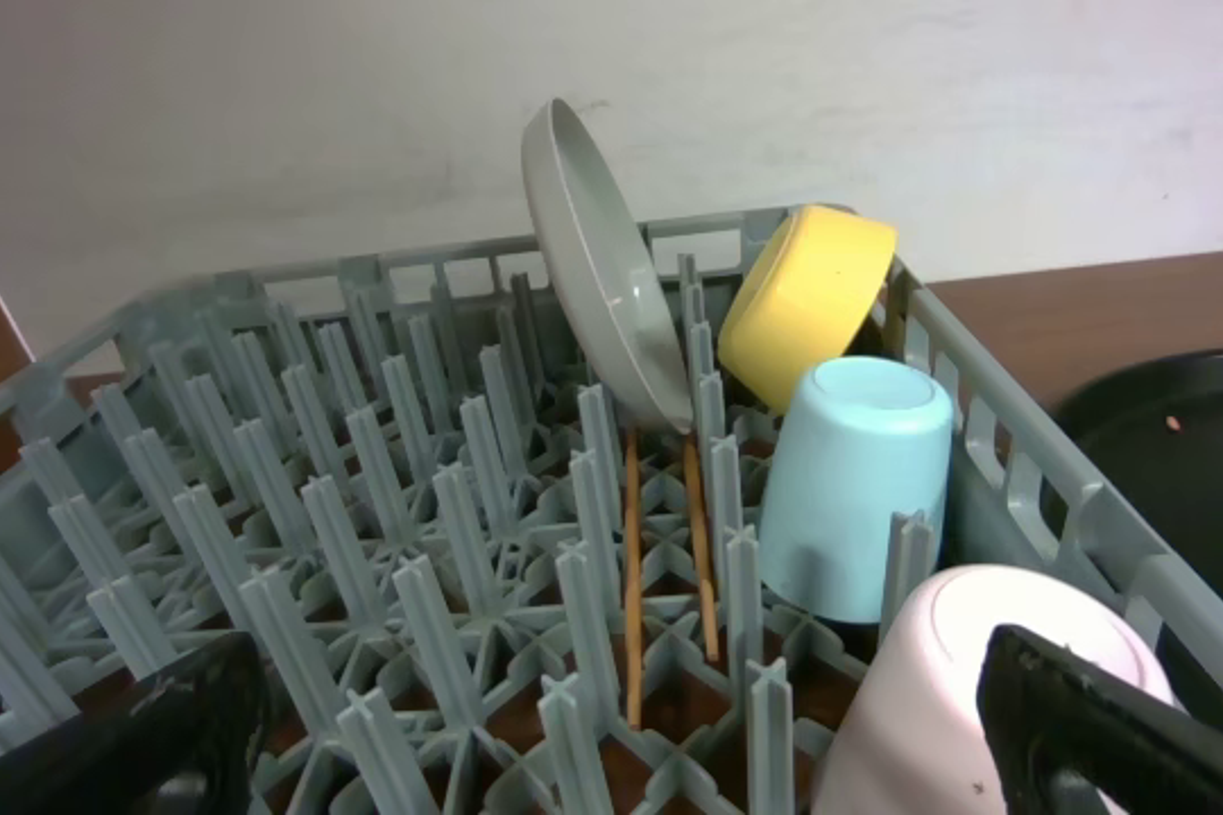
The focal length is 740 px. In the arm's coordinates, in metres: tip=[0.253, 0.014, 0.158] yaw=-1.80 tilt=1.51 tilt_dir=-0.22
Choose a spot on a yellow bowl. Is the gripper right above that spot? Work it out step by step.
Yellow bowl: pixel (811, 306)
Where the gripper would land: below the image
Error right in the image ≈ 0.081 m
Error up in the image ≈ 0.268 m
Image right, in the arm's axes = (cos(yaw), sin(yaw)) = (cos(-1.80), sin(-1.80)) = (-0.227, -0.974)
Image up, in the arm's axes = (-sin(yaw), cos(yaw)) = (0.974, -0.227)
Move = error right × image right + error up × image up = 0.081 × (-0.227, -0.974) + 0.268 × (0.974, -0.227) = (0.243, -0.140) m
New position = tip + move = (0.253, 0.014) + (0.243, -0.140) = (0.496, -0.126) m
Length of the move = √(0.243² + (-0.140)²) = 0.280 m
Lined up (within 0.02 m)? 0.280 ≥ 0.02, so no
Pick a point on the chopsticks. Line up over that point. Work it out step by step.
Chopsticks: pixel (633, 564)
Where the gripper would land: below the image
Error right in the image ≈ -0.014 m
Error up in the image ≈ 0.180 m
Image right, in the arm's axes = (cos(yaw), sin(yaw)) = (cos(-1.80), sin(-1.80)) = (-0.227, -0.974)
Image up, in the arm's axes = (-sin(yaw), cos(yaw)) = (0.974, -0.227)
Move = error right × image right + error up × image up = -0.014 × (-0.227, -0.974) + 0.180 × (0.974, -0.227) = (0.178, -0.027) m
New position = tip + move = (0.253, 0.014) + (0.178, -0.027) = (0.431, -0.013) m
Length of the move = √(0.178² + (-0.027)²) = 0.180 m
Already lined up (within 0.02 m)? 0.180 ≥ 0.02, so no
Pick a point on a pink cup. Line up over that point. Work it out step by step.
Pink cup: pixel (913, 700)
Where the gripper would land: below the image
Error right in the image ≈ 0.057 m
Error up in the image ≈ 0.044 m
Image right, in the arm's axes = (cos(yaw), sin(yaw)) = (cos(-1.80), sin(-1.80)) = (-0.227, -0.974)
Image up, in the arm's axes = (-sin(yaw), cos(yaw)) = (0.974, -0.227)
Move = error right × image right + error up × image up = 0.057 × (-0.227, -0.974) + 0.044 × (0.974, -0.227) = (0.030, -0.066) m
New position = tip + move = (0.253, 0.014) + (0.030, -0.066) = (0.283, -0.052) m
Length of the move = √(0.030² + (-0.066)²) = 0.072 m
Already lined up (within 0.02 m)? 0.072 ≥ 0.02, so no
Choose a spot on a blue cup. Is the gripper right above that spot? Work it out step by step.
Blue cup: pixel (866, 510)
Where the gripper would land: below the image
Error right in the image ≈ 0.074 m
Error up in the image ≈ 0.144 m
Image right, in the arm's axes = (cos(yaw), sin(yaw)) = (cos(-1.80), sin(-1.80)) = (-0.227, -0.974)
Image up, in the arm's axes = (-sin(yaw), cos(yaw)) = (0.974, -0.227)
Move = error right × image right + error up × image up = 0.074 × (-0.227, -0.974) + 0.144 × (0.974, -0.227) = (0.123, -0.105) m
New position = tip + move = (0.253, 0.014) + (0.123, -0.105) = (0.376, -0.091) m
Length of the move = √(0.123² + (-0.105)²) = 0.162 m
Lined up (within 0.02 m)? 0.162 ≥ 0.02, so no
